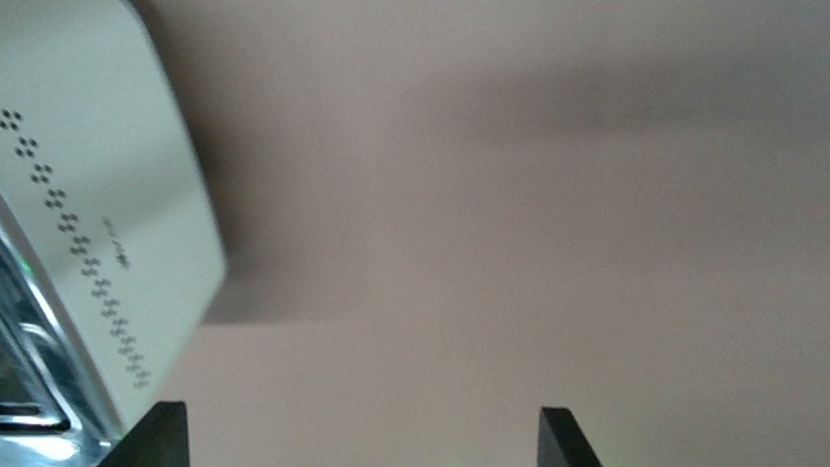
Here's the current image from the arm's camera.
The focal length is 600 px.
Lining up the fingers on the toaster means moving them fifteen centimetres to the left and three centimetres up.
